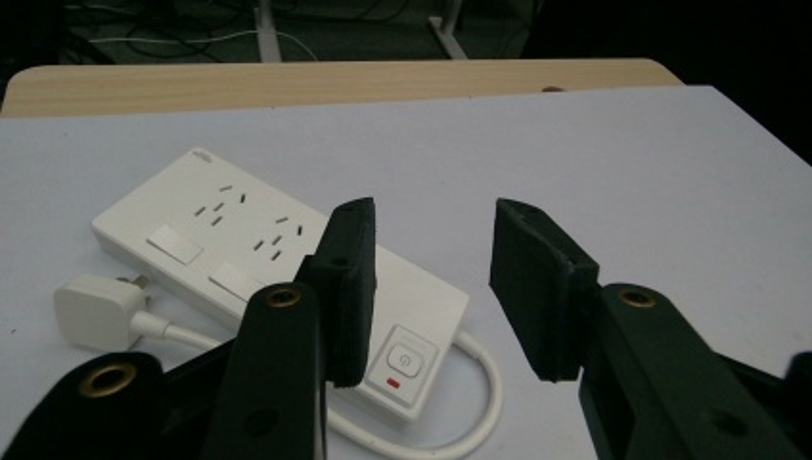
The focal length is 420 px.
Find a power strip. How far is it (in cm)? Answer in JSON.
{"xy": [207, 229], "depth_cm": 24.6}
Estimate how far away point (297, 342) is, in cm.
6.3
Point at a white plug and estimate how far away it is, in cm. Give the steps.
Pixel: (106, 321)
Edges: (135, 280), (135, 340)
Size in pixels = 340 − 280 = 60 px
Physical size ≈ 3.0 cm
Depth = focal length × physical size ÷ size in pixels = 420 × 3.0 ÷ 60 = 21.0 cm
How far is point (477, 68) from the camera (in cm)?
51.2
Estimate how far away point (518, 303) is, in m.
0.097
